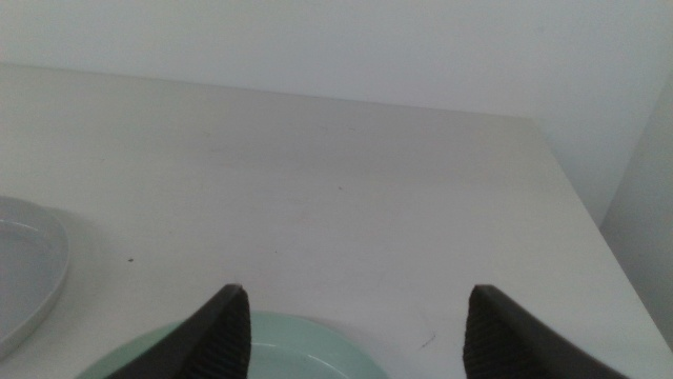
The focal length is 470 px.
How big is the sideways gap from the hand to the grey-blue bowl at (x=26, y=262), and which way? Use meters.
0.224 m to the left
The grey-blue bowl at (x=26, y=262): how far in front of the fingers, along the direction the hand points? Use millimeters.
194 mm
